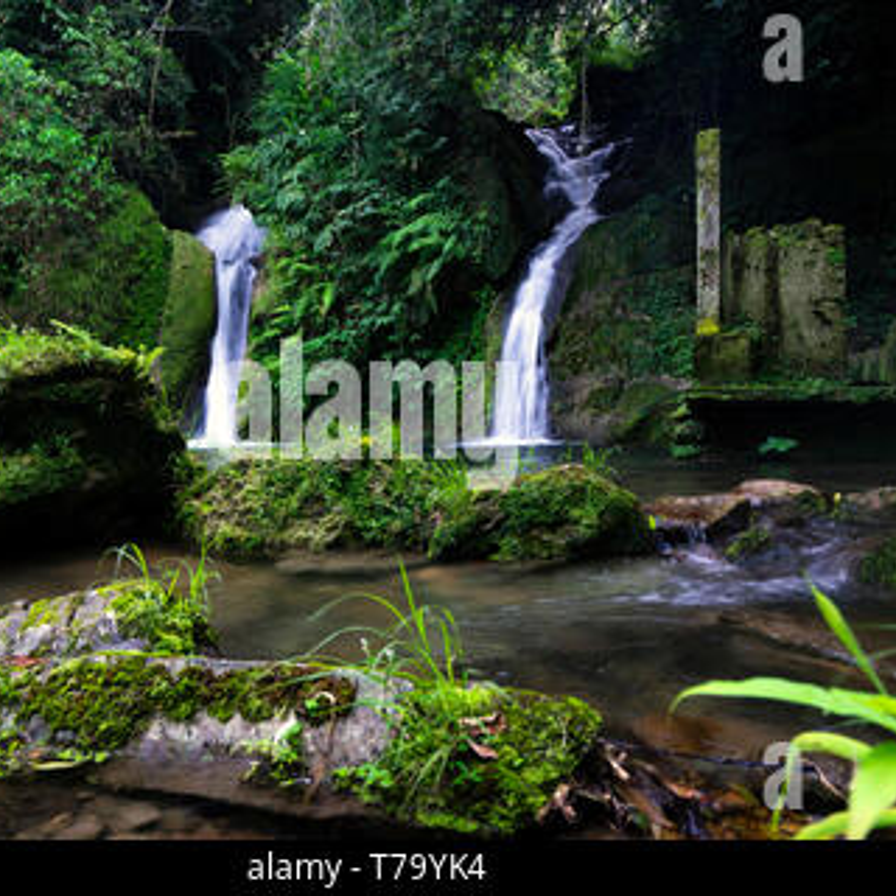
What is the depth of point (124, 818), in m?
1.699
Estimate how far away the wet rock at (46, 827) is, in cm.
165.0
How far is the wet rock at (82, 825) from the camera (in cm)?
164.2
